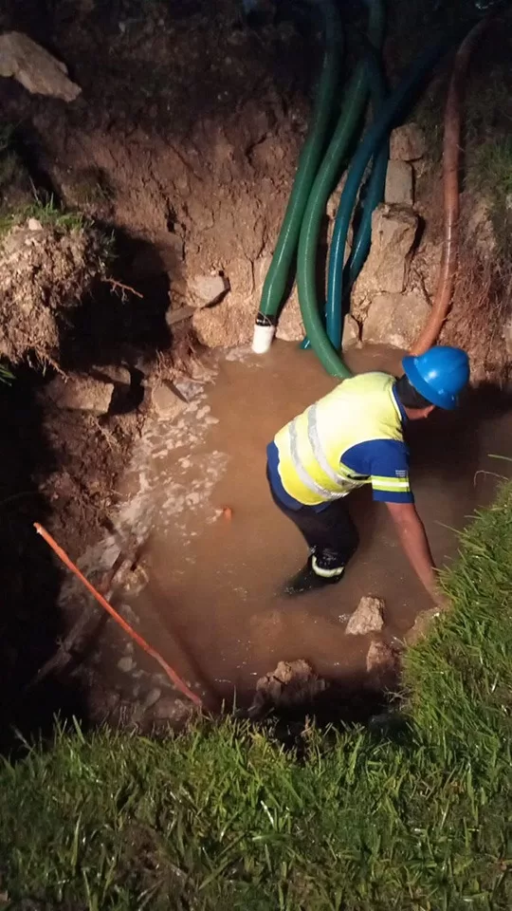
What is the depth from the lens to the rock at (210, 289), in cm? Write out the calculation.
Edge pixels: (187, 289), (228, 289)
Physical size across the line of sight ≈ 31.1 cm
Size in the image = 228 - 187 = 41 px
Focal length ≈ 650 px
Depth = focal length * physical size / size in the image = 650 * 31.1 / 41 = 493.0 cm
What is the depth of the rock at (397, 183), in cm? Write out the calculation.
Edge pixels: (403, 160), (398, 206)
Physical size across the line of sight ≈ 33.9 cm
Size in the image = sqrt((403 - 398)^2 + (206 - 160)^2) = 46 px
Depth = focal length * physical size / size in the image = 650 * 33.9 / 46 = 479.0 cm
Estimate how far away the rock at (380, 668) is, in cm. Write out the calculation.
Edge pixels: (382, 640), (382, 690)
Physical size across the line of sight ≈ 24.5 cm
Size in the image = 690 - 640 = 50 px
Depth = focal length * physical size / size in the image = 650 * 24.5 / 50 = 318.5 cm
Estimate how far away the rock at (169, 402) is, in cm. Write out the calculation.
Edge pixels: (153, 386), (177, 415)
Physical size across the line of sight ≈ 26.6 cm
Size in the image = sqrt((177 - 153)^2 + (415 - 386)^2) = 38 px
Depth = focal length * physical size / size in the image = 650 * 26.6 / 38 = 455.0 cm
